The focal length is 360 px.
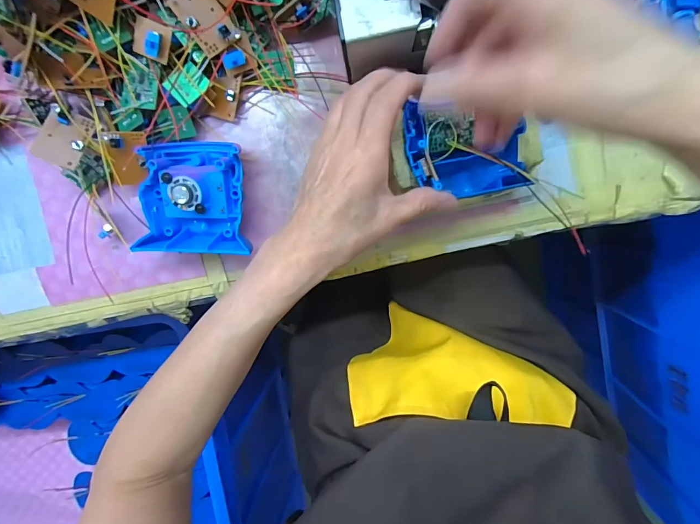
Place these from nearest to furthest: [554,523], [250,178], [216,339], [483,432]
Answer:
[554,523] → [216,339] → [483,432] → [250,178]

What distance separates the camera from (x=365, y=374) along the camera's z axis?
37.4 centimetres

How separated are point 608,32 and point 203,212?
25.8 centimetres

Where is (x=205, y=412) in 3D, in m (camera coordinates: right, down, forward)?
(-0.102, 0.106, 0.259)

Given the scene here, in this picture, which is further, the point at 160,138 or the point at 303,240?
the point at 160,138

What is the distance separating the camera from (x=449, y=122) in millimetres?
264

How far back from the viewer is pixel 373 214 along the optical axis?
0.243 m

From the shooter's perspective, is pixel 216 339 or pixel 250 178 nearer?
pixel 216 339

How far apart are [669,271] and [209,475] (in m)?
0.668

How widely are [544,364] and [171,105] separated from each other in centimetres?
42.1

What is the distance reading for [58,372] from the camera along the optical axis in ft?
1.551

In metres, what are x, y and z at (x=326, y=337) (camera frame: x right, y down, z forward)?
(-0.031, 0.100, 0.486)

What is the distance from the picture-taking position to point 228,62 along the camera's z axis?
26.5cm

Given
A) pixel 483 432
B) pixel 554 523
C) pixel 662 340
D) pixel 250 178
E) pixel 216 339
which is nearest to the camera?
pixel 554 523

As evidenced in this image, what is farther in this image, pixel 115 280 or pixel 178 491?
pixel 115 280

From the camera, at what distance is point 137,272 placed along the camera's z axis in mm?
325

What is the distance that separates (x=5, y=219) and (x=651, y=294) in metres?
0.789

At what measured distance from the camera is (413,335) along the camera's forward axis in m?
0.414

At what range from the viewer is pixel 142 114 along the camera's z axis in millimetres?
275

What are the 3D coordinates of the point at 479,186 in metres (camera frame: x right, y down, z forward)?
(0.099, -0.058, 0.277)

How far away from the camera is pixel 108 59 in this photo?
26.1 cm

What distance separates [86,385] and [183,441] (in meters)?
0.332

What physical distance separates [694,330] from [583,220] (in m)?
0.310
